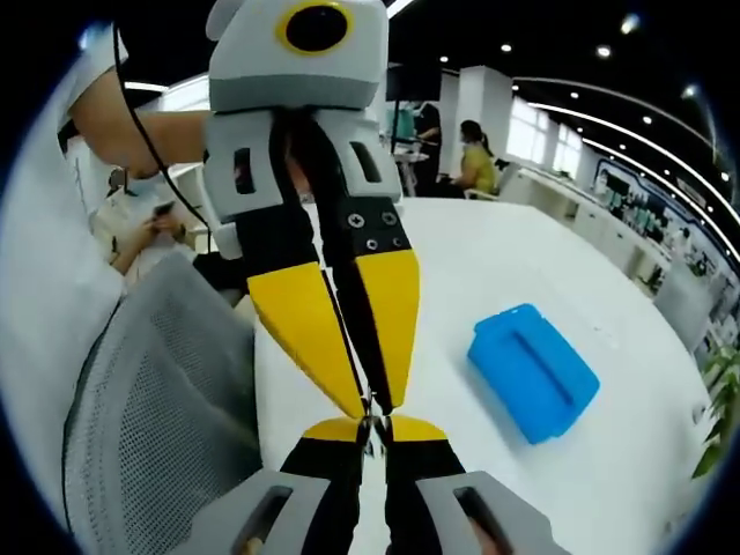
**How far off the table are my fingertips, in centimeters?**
roughly 11.8 centimetres

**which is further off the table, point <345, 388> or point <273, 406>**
point <345, 388>

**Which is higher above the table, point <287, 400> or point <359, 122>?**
point <359, 122>

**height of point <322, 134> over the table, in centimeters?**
roughly 24.1 centimetres

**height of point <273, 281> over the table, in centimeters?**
roughly 20.1 centimetres

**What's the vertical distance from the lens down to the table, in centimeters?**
roughly 24.6 centimetres

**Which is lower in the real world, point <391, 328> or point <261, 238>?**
point <391, 328>

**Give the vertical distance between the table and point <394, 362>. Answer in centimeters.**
roughly 17.3 centimetres

